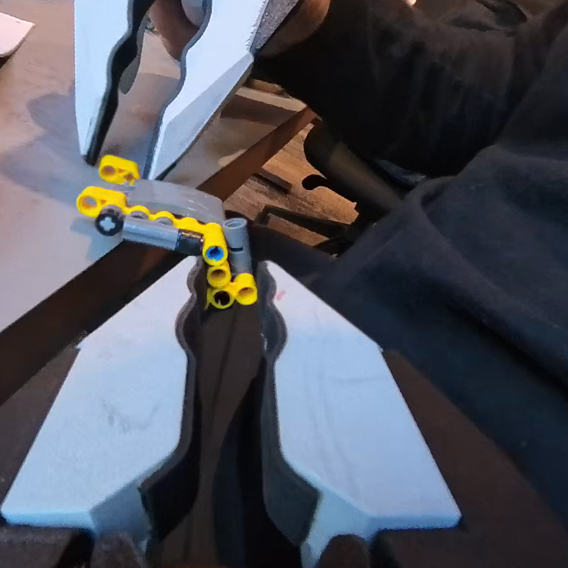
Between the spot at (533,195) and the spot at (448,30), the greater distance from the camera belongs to the spot at (448,30).
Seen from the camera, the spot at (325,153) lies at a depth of 120.7 centimeters.
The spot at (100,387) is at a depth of 8.0 centimeters.
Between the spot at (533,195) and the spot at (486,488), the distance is 14.4 centimeters.
